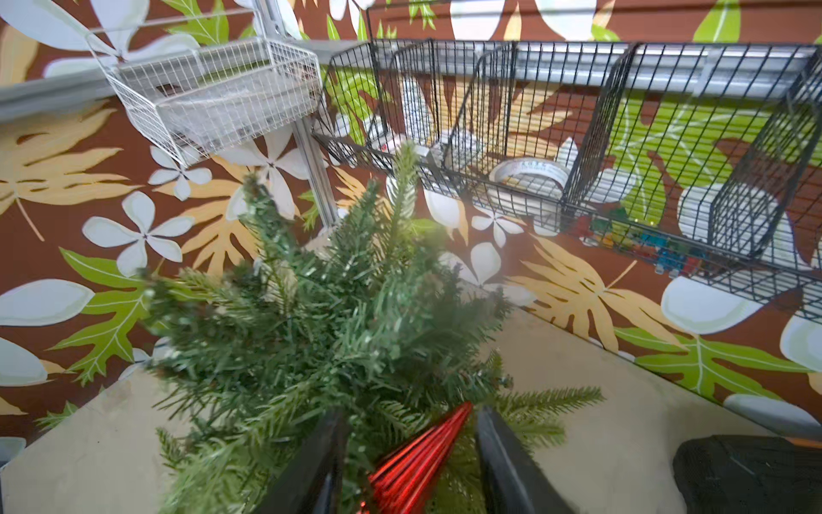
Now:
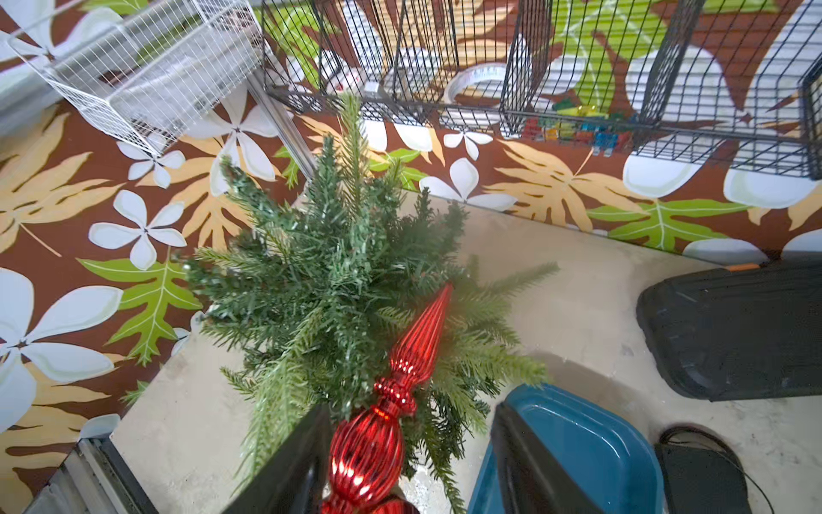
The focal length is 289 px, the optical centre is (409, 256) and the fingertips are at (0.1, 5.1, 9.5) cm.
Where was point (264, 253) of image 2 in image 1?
[262, 296]
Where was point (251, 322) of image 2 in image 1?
[215, 384]
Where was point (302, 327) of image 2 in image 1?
[274, 403]
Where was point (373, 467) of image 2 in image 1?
out of view
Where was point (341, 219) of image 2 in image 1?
[366, 277]
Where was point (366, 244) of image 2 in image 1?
[402, 320]
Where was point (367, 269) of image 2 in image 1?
[393, 354]
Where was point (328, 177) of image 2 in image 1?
[363, 225]
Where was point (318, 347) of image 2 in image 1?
[290, 438]
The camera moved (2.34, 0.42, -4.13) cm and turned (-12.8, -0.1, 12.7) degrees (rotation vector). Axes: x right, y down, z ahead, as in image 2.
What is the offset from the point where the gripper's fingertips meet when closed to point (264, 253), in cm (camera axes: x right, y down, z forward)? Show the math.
In image 1: (262, 296)
Lens distortion: small, but non-square pixels can throw off triangulation
Depth ~ 18.7 cm
Right of the camera = (x - centre x) * depth / focal length = (264 - 409) * 18.7 / 289 = -9.4 cm
Down from the camera = (y - centre y) * depth / focal length = (253 - 256) * 18.7 / 289 = -0.2 cm
From the fingertips = (right, down, depth) - fingertips = (-9.4, -0.2, 18.7) - (0.1, 5.1, 9.5) = (-9.5, -5.3, 9.2) cm
Between the fingers? no
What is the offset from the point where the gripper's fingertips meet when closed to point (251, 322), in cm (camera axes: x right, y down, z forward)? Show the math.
In image 1: (215, 384)
Lens distortion: small
With the camera's turn undone = (215, 384) rotated by (12.8, 0.1, -12.7) degrees = (255, 348)
Disparity in y = 348 - 322 = 26 px
Pixels from centre = 348 - 256 = 92 px
Depth = (focal length * move down - pixels from centre * move ahead) / disparity = (289 * 0.42 - 92 * (-4.13)) / 26 = (121.38 - (-379.96)) / 26 = 501.34 / 26 = 19.3 cm
Right of the camera ~ -10.6 cm
Down from the camera ~ 4.1 cm
From the fingertips = (right, down, depth) - fingertips = (-10.6, 4.1, 19.3) - (0.1, 5.1, 9.5) = (-10.7, -1.0, 9.8) cm
Between the fingers? no
